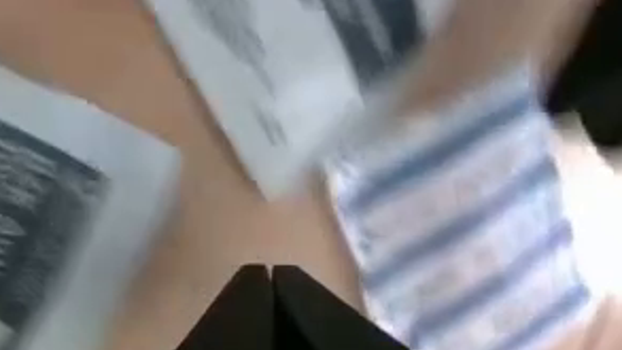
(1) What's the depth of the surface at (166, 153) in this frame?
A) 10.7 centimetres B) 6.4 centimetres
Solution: A
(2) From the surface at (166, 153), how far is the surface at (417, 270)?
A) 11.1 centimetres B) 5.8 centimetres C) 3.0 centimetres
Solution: B
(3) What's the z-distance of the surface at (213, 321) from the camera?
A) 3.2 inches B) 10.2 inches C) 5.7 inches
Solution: A
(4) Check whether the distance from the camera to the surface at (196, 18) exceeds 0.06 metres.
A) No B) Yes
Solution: B
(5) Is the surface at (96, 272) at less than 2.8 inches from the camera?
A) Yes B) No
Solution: B
